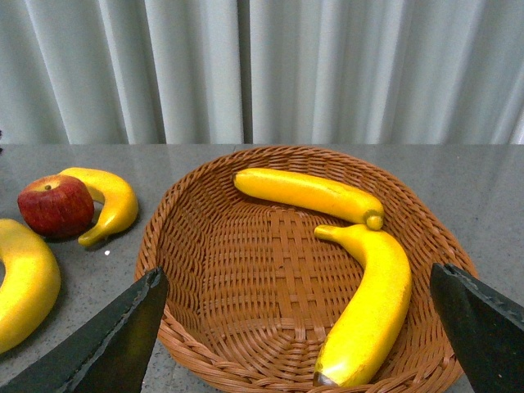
Robot self-check: advance 20 cm in gripper direction; still short of the banana seen at (29, 288)?
Answer:
no
I want to know the distance between the gripper fingertips and the largest apple seen at (55, 204).
Answer:
The gap is 33.1 cm.
What's the fingertip-to-target distance if the target is the basket seen at (260, 290)?
Answer:
Approximately 20.1 cm.
What left-right and up-down translation of the end effector aligns it with the banana seen at (29, 288), leaving depth alone?
Answer:
Roughly 19.8 cm to the left and 12.5 cm down.
